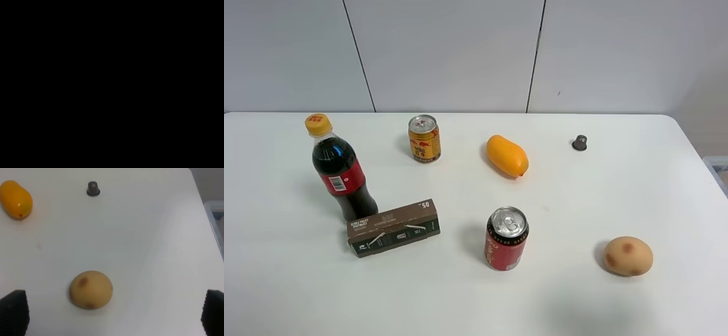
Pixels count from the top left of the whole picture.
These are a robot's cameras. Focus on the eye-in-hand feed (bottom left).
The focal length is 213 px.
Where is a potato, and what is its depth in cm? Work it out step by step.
Location: (91, 289)
Opposite edges: (69, 290), (112, 290)
Apparent size = 112 - 69 = 43 px
Actual size: about 7.6 cm
Depth = focal length * actual size / apparent size = 213 * 7.6 / 43 = 37.6 cm
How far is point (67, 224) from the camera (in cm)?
49.6
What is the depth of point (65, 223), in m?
0.50
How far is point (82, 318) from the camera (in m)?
0.37
